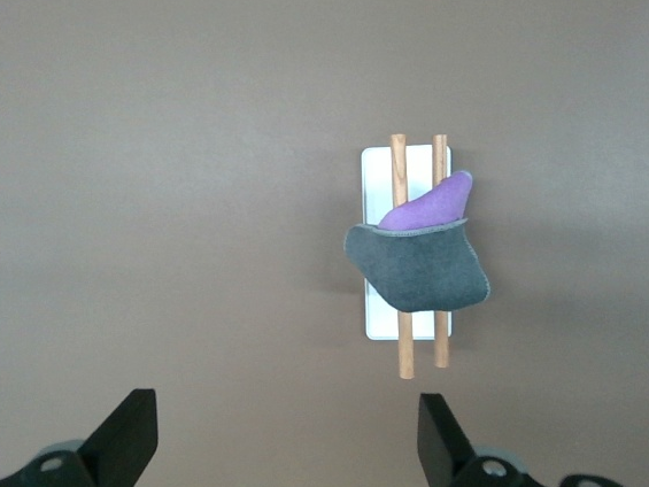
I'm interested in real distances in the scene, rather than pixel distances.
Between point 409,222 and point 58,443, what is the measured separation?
1.956 ft

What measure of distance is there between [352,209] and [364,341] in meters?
0.171

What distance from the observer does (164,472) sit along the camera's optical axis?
0.619 m

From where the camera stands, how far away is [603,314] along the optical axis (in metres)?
0.547

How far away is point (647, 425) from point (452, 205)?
402 millimetres

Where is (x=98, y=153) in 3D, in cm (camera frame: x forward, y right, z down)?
(57.9, -29.8, -11.9)

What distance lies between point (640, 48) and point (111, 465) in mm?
641

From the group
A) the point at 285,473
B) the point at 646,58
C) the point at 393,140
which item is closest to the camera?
the point at 393,140

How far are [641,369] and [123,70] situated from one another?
75.1 centimetres

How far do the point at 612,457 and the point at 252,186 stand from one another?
0.574 m

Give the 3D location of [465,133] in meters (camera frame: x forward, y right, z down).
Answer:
(0.539, 0.170, -0.132)

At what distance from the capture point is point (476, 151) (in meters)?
0.540

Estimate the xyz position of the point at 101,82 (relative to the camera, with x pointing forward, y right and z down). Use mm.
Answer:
(569, -288, -209)

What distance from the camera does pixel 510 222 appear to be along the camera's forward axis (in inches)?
21.45

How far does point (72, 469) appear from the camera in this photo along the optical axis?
0.102m

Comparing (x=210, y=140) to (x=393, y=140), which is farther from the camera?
(x=210, y=140)

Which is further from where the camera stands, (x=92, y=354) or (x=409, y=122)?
(x=92, y=354)

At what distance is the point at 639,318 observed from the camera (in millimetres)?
544

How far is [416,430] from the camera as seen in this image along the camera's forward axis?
0.583m

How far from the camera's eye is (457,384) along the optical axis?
57.2 cm

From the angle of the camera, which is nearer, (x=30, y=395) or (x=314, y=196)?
(x=314, y=196)

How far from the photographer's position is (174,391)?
606mm

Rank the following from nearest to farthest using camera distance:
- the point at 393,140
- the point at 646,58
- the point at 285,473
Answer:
the point at 393,140 < the point at 646,58 < the point at 285,473
